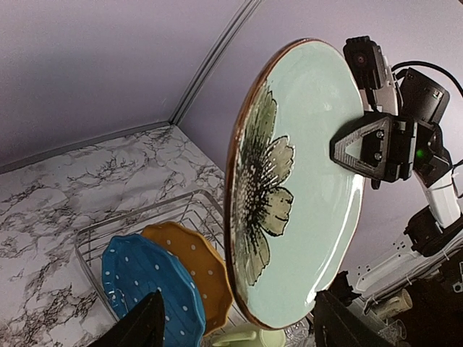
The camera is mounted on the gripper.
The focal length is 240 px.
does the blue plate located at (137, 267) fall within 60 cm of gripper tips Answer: Yes.
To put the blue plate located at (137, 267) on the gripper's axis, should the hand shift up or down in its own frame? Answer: Down.
